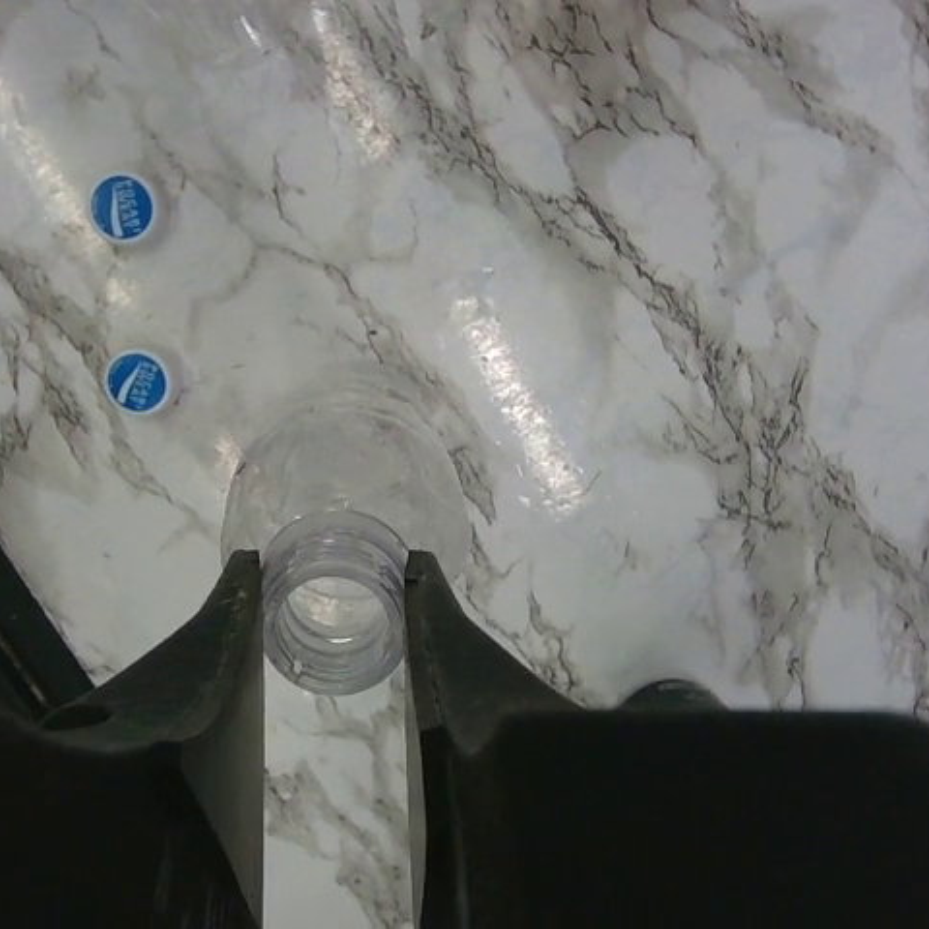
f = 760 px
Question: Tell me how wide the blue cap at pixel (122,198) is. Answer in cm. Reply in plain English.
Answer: The blue cap at pixel (122,198) is roughly 2.6 centimetres across.

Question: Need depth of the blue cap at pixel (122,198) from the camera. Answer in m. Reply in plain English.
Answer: From the viewpoint of this photo, the blue cap at pixel (122,198) is 0.302 metres away.

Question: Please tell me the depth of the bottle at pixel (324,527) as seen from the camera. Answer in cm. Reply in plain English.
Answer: The range from the camera to the bottle at pixel (324,527) is 14.8 centimetres.

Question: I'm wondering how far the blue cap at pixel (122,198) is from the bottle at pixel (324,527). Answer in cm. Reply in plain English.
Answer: The segment joining the bottle at pixel (324,527) and the blue cap at pixel (122,198) has a length of 21.5 centimetres.

